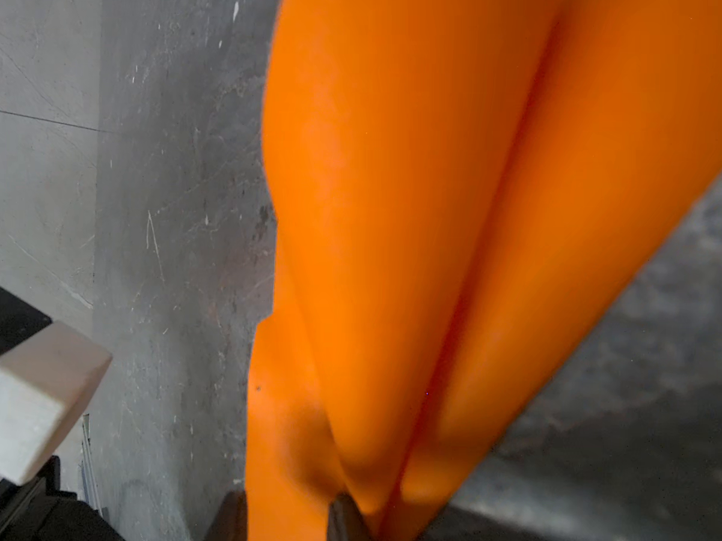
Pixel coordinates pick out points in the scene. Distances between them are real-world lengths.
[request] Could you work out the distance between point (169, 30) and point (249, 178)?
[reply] 150 mm
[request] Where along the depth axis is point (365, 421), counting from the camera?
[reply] 75 mm
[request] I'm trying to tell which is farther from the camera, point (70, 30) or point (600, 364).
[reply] Point (70, 30)
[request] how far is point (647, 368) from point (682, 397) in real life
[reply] 4 mm
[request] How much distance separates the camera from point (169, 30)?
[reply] 224 mm
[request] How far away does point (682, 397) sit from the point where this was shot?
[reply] 54 mm
